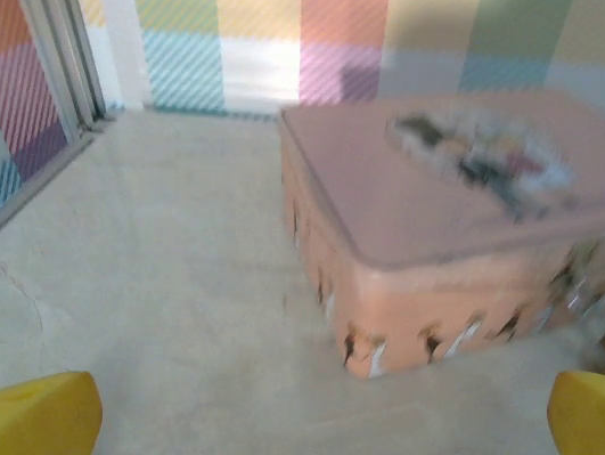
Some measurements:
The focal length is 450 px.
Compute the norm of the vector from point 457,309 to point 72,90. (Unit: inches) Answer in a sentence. The Euclidean distance from point 457,309 to point 72,90 measures 18.8 inches.
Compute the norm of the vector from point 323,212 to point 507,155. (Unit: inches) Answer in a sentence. The Euclidean distance from point 323,212 to point 507,155 measures 5.1 inches.
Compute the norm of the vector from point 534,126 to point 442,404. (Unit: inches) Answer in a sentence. The Euclidean distance from point 534,126 to point 442,404 measures 8.0 inches.
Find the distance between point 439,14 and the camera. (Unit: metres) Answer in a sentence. The distance from the camera to point 439,14 is 0.437 metres.
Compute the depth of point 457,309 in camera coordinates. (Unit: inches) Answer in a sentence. The distance between the lens and point 457,309 is 8.9 inches.
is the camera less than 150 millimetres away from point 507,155 nope
